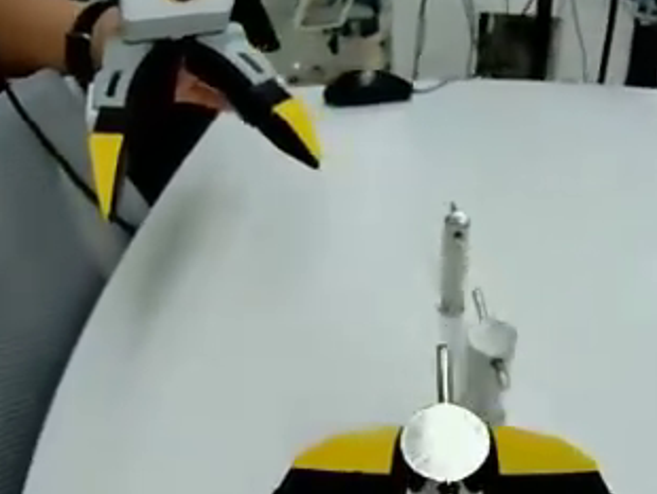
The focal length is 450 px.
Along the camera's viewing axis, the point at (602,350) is 0.210 metres out.
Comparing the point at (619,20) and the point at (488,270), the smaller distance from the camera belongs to the point at (488,270).
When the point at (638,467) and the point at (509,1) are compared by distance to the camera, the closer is the point at (638,467).
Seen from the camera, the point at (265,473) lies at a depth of 0.189 metres.
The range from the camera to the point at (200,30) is 0.267 metres.
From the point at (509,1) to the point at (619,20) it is 0.539 metres.
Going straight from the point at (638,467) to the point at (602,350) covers 0.075 metres.
